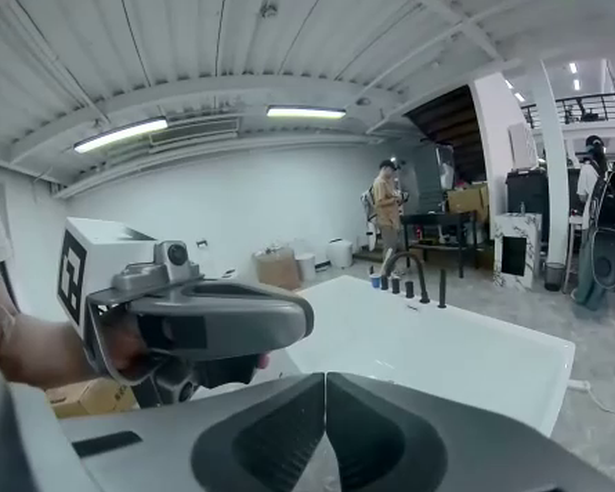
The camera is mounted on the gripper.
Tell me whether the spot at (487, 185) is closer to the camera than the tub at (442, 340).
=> no
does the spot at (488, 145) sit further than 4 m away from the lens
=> no
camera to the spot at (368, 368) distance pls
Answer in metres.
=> 1.15
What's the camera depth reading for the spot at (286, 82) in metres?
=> 2.25
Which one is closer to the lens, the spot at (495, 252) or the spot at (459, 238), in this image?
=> spot at (495, 252)
